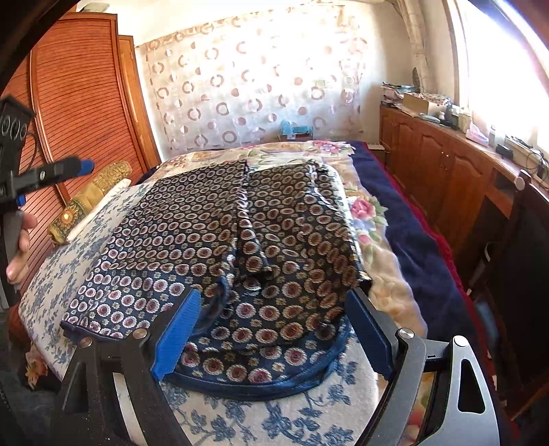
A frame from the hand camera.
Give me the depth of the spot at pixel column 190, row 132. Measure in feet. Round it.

6

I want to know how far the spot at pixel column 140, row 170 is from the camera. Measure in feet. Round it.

4

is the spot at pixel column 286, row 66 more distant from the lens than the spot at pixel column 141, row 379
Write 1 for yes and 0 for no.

1

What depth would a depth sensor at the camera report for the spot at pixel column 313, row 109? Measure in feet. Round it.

6

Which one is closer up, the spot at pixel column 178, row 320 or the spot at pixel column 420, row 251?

spot at pixel column 178, row 320

